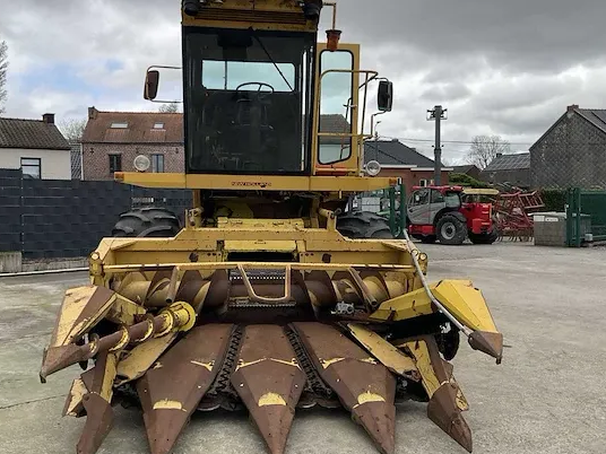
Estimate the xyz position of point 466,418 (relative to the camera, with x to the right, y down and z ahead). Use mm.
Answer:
(1073, 1258, 4215)

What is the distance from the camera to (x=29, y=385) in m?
4.85

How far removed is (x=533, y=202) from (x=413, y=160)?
83.0 feet

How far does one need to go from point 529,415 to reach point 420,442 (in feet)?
3.27

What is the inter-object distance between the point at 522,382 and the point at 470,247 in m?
13.6

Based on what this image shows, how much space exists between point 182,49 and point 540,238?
16.3 meters

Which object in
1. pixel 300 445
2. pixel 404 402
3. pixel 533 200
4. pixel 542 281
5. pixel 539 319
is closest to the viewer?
pixel 300 445

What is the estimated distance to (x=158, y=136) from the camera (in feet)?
130

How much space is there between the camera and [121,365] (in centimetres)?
394

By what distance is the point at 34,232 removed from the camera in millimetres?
11503

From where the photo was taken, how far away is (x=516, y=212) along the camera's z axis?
73.1 feet

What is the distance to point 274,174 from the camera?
5485 millimetres

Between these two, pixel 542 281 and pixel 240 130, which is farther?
pixel 542 281

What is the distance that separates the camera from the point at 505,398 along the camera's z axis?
4650mm

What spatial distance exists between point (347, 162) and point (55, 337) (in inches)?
146

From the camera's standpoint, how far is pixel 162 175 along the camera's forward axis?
17.9 feet

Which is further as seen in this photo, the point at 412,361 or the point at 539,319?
the point at 539,319

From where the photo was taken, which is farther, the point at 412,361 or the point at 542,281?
the point at 542,281

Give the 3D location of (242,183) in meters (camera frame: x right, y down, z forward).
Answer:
(-0.51, -0.37, 5.40)

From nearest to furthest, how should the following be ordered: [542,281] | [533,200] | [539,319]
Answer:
1. [539,319]
2. [542,281]
3. [533,200]

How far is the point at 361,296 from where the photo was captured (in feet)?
14.9

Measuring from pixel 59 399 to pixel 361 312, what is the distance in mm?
2251

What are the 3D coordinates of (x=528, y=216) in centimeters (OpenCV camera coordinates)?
(778, -37, 2216)
